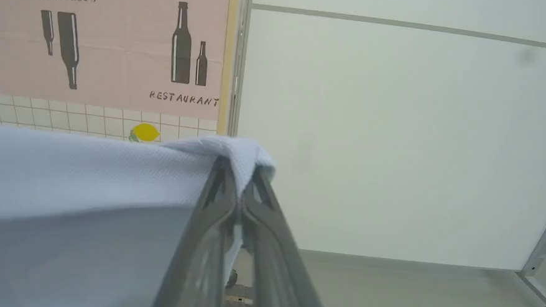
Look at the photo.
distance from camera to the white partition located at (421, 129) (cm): 101.7
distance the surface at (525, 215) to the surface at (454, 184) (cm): 33.5
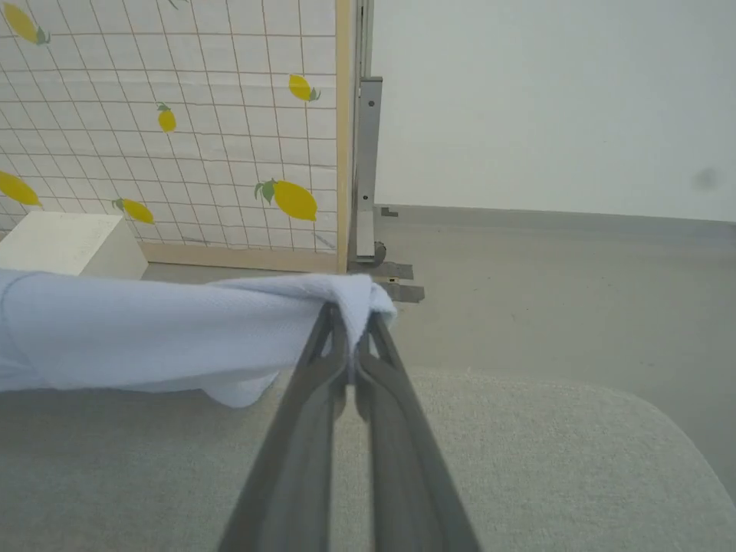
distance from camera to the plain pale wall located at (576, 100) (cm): 75.7
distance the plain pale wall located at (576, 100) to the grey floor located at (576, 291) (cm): 40.4
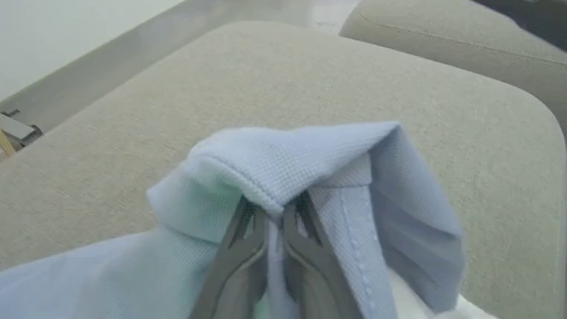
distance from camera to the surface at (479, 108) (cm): 38.8
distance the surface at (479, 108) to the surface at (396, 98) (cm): 9.3
